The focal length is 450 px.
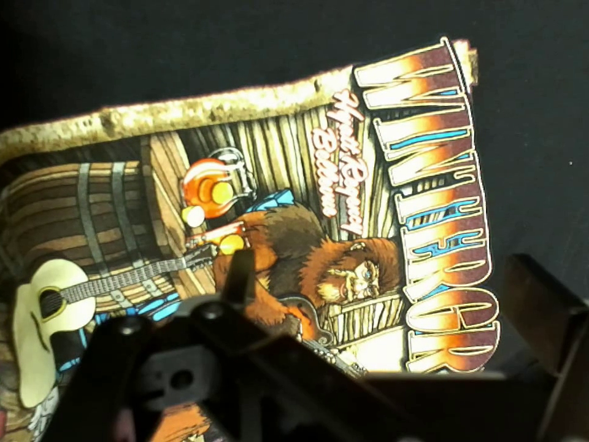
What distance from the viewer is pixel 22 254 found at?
204 millimetres

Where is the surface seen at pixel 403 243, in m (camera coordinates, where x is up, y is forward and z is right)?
(-0.012, 0.245, 0.059)

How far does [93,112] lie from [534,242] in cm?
24.2

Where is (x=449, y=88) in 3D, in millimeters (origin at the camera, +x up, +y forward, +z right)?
(66, 222, 76)

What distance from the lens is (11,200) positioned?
196mm

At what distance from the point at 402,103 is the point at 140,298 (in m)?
0.16

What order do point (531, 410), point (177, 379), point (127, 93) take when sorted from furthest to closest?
point (127, 93) → point (177, 379) → point (531, 410)

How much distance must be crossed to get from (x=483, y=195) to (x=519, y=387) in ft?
0.56

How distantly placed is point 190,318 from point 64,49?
13.4 centimetres

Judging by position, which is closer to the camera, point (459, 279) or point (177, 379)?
point (177, 379)

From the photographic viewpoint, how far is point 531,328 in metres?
0.14

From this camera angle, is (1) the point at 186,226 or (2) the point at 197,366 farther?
(1) the point at 186,226

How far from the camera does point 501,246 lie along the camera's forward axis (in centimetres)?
25.8

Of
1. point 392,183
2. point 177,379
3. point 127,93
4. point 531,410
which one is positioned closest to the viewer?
point 531,410

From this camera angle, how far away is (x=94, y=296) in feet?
0.71

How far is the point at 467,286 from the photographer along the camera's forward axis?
26.2 centimetres

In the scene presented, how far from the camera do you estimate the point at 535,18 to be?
0.22 metres

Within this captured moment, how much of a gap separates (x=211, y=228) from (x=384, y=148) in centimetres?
9.5

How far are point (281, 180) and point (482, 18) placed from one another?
0.12 metres

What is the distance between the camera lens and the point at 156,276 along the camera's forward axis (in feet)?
0.73

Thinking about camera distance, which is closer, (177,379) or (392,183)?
(177,379)

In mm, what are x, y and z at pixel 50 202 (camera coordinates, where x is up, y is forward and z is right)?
(8, 200, -108)

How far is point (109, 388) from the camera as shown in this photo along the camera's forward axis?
86mm
